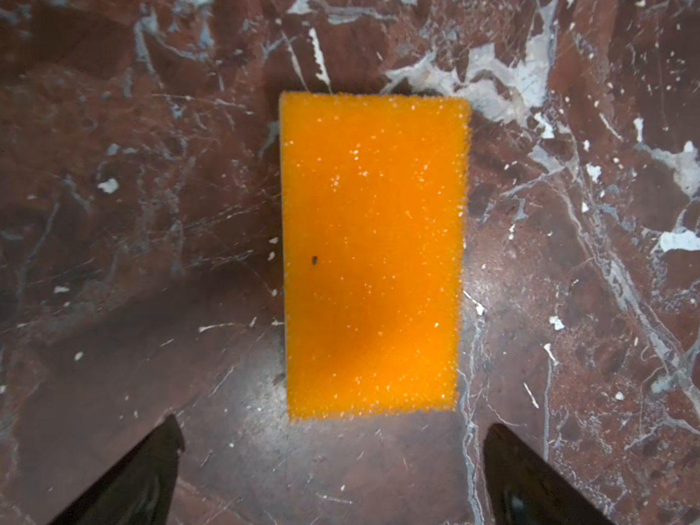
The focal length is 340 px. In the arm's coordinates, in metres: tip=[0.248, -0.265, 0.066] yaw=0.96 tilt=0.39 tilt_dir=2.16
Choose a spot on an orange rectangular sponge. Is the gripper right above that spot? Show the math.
Orange rectangular sponge: at (374, 155)
Spot straight below the gripper: (316, 381)
Gap right in the image ≈ 0.021 m
Gap up in the image ≈ 0.078 m
Image right, in the arm's axes = (cos(yaw), sin(yaw)) = (cos(0.96), sin(0.96)) = (0.574, 0.819)
Image up, in the arm's axes = (-sin(yaw), cos(yaw)) = (-0.819, 0.574)
Move = gap right * image right + gap up * image up = 0.021 * (0.574, 0.819) + 0.078 * (-0.819, 0.574) = (-0.052, 0.062) m
Goal = tip + move = (0.248, -0.265) + (-0.052, 0.062) = (0.196, -0.203) m
Distance to move = sqrt((-0.052)^2 + 0.062^2) = 0.081 m
Lined up (within 0.02 m)? 0.081 >= 0.02, so no
